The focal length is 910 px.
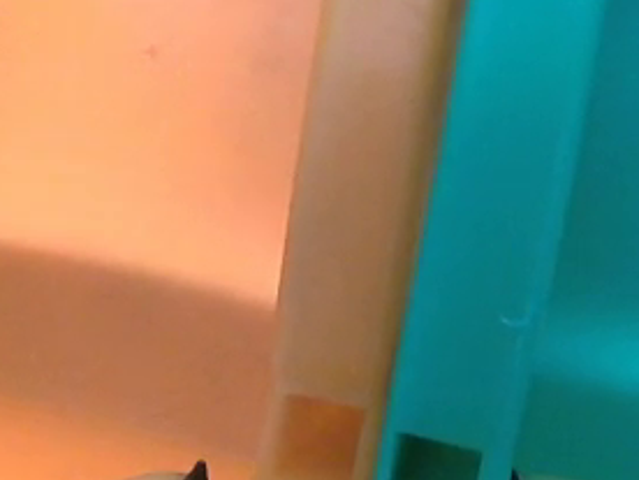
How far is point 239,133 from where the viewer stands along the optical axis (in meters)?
0.156

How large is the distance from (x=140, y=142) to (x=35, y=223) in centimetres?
2.3

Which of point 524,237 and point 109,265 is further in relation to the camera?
point 109,265

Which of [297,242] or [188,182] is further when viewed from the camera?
[188,182]

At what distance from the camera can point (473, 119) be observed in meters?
0.065

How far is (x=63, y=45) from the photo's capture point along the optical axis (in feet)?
0.524

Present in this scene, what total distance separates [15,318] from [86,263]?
0.017 meters

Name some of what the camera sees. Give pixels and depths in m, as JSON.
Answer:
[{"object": "joined container walls", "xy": [404, 73], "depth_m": 0.069}]

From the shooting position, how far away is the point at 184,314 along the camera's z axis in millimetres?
156

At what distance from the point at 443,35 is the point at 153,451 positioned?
0.110 meters

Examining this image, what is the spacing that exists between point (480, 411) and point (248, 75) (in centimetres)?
9.9

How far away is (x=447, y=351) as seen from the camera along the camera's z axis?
0.067 m

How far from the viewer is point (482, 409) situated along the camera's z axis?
0.223 feet

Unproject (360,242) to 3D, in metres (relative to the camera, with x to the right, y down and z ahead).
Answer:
(0.003, 0.000, 0.071)

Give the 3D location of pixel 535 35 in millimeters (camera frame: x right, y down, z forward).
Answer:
(15, -14, 63)

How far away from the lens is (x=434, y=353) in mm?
68

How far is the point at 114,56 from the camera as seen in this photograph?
15.9 centimetres
